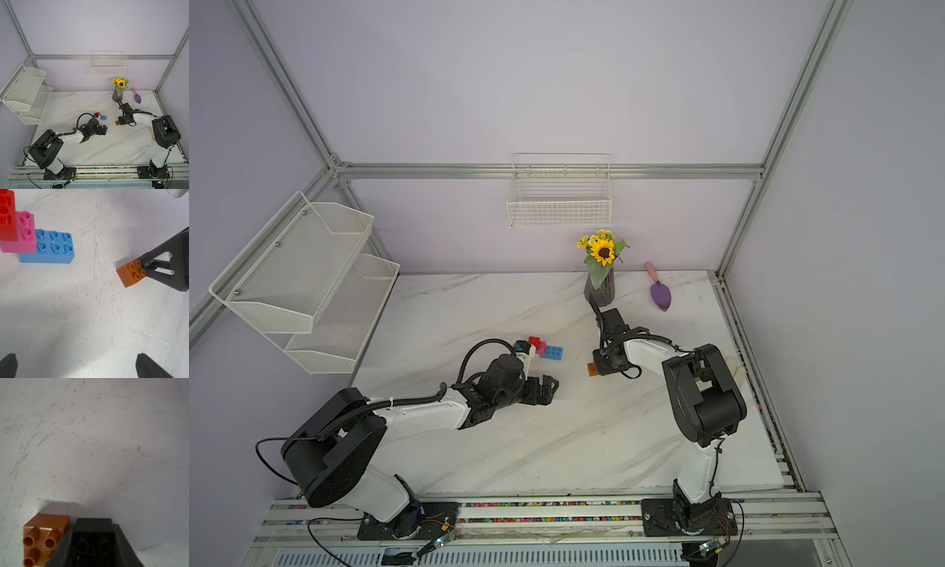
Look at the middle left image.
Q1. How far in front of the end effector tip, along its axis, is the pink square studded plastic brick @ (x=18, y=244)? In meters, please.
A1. 0.057 m along the approach axis.

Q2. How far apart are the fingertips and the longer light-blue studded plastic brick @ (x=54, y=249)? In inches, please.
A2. roughly 4.3 in

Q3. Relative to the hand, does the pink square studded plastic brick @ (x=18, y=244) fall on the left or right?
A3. For the pink square studded plastic brick @ (x=18, y=244), it's left.

